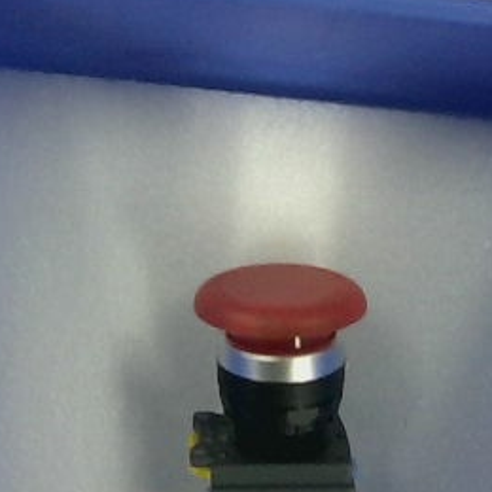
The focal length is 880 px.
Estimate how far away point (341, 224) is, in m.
0.214
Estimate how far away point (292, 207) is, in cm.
21.3
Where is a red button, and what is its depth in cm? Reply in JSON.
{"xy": [282, 311], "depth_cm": 18.7}
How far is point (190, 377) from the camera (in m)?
0.220
